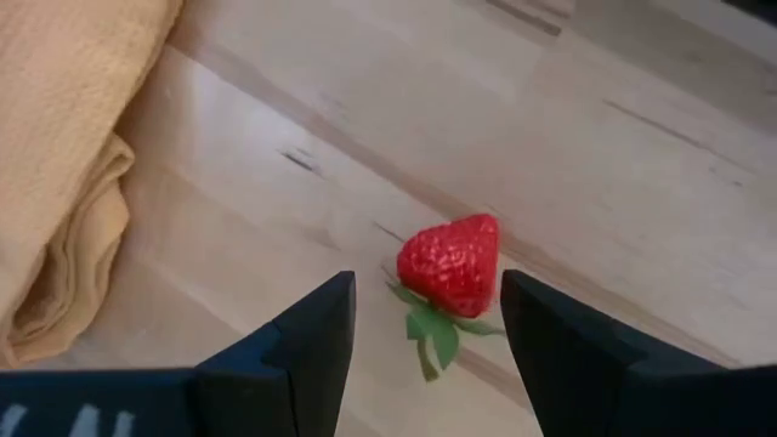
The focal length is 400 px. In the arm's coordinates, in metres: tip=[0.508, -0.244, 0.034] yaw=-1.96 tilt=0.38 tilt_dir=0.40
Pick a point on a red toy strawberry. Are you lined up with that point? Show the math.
Red toy strawberry: pixel (446, 259)
Going straight down, the gripper lands at: (438, 279)
Offset right in the picture: about 0.002 m
Offset up in the picture: about 0.006 m
Picture right, in the arm's axes = (cos(yaw), sin(yaw)) = (cos(-1.96), sin(-1.96)) = (-0.379, -0.925)
Picture up, in the arm's axes = (-sin(yaw), cos(yaw)) = (0.925, -0.379)
Move = offset right * picture right + offset up * picture up = 0.002 * (-0.379, -0.925) + 0.006 * (0.925, -0.379) = (0.005, -0.004) m
New position = tip + move = (0.508, -0.244) + (0.005, -0.004) = (0.513, -0.248) m
Distance to move = sqrt(0.005^2 + (-0.004)^2) = 0.006 m
Lined up (within 0.02 m)? 0.006 < 0.02, so yes
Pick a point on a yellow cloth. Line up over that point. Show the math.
Yellow cloth: pixel (79, 44)
Going straight down, the gripper lands at: (438, 279)
Offset right in the picture: about -0.126 m
Offset up in the picture: about 0.077 m
Picture right, in the arm's axes = (cos(yaw), sin(yaw)) = (cos(-1.96), sin(-1.96)) = (-0.379, -0.925)
Picture up, in the arm's axes = (-sin(yaw), cos(yaw)) = (0.925, -0.379)
Move = offset right * picture right + offset up * picture up = -0.126 * (-0.379, -0.925) + 0.077 * (0.925, -0.379) = (0.119, 0.087) m
New position = tip + move = (0.508, -0.244) + (0.119, 0.087) = (0.627, -0.157) m
Distance to move = sqrt(0.119^2 + 0.087^2) = 0.147 m
Lined up before moving (within 0.02 m)? 0.147 >= 0.02, so no
